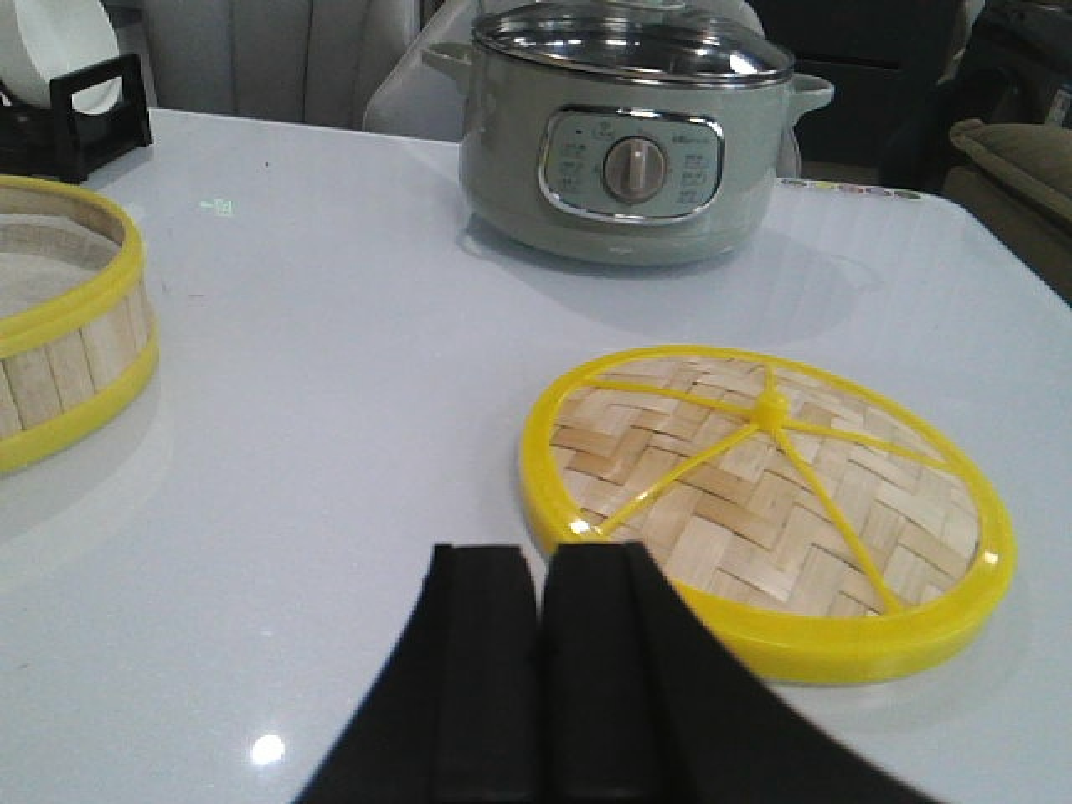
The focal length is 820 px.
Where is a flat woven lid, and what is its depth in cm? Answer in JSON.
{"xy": [762, 505], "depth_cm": 33.8}
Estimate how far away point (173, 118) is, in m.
0.83
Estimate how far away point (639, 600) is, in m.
0.10
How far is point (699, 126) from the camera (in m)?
0.53
